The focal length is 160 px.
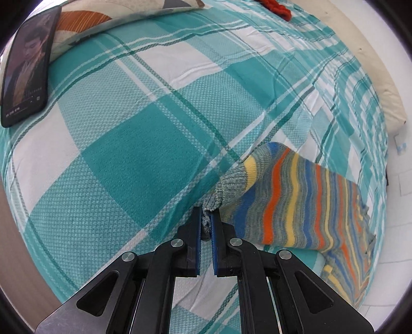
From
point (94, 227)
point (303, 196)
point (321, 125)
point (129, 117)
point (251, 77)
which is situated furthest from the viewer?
point (321, 125)

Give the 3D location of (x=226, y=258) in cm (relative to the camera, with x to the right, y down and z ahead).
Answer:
(1.1, 4.0, 6.4)

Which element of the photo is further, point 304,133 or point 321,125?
point 321,125

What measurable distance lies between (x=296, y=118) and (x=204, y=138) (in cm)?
13.9

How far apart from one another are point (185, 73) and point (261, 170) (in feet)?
0.40

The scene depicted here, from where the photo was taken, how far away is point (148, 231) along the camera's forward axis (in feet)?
0.32

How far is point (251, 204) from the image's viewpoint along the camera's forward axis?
11.9cm

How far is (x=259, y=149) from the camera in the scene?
0.14m

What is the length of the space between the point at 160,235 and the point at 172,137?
0.239 feet

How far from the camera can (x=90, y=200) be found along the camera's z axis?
0.09 meters

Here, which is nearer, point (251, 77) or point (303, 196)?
point (303, 196)

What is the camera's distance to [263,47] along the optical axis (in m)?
0.20

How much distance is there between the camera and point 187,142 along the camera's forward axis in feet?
0.40

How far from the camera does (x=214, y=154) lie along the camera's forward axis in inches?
5.01

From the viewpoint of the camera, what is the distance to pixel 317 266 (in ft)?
0.48

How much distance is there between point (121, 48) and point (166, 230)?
19.7cm

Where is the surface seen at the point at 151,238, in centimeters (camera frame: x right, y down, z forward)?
(-3.5, 4.6, 9.6)

